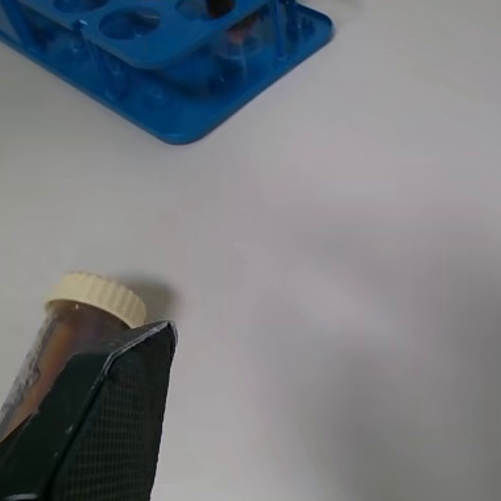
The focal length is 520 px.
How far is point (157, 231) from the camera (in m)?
0.233
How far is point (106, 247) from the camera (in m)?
0.228
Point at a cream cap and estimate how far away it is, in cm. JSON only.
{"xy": [106, 294], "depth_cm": 17.8}
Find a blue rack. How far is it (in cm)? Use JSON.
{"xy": [173, 57], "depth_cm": 23.2}
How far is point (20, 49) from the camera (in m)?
0.311
